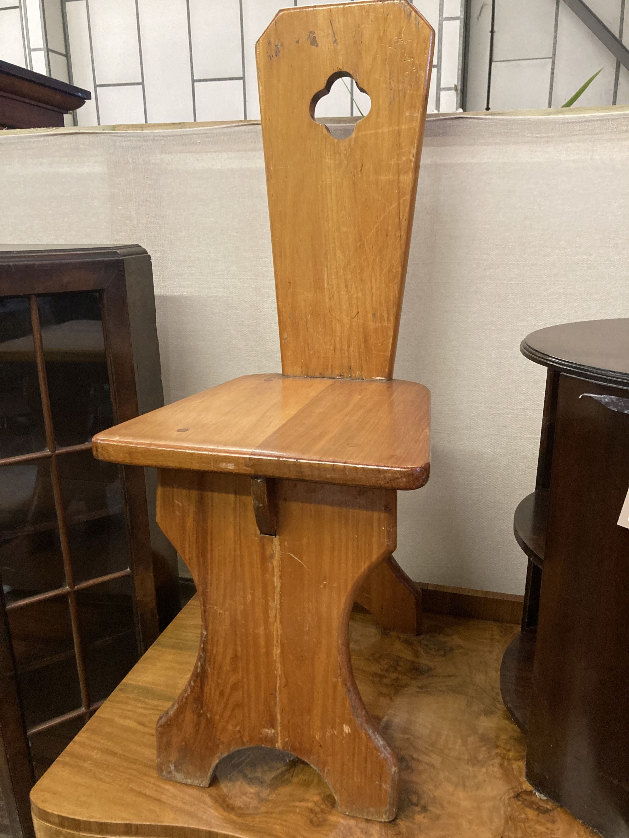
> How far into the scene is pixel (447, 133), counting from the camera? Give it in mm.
1208 mm
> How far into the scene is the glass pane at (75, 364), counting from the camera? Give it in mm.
1171 mm
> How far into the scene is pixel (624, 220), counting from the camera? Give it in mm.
1178 mm
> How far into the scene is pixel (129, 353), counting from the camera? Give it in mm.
1201 mm
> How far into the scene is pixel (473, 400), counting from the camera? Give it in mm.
1296 mm
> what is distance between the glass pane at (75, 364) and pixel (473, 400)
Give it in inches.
24.8 in
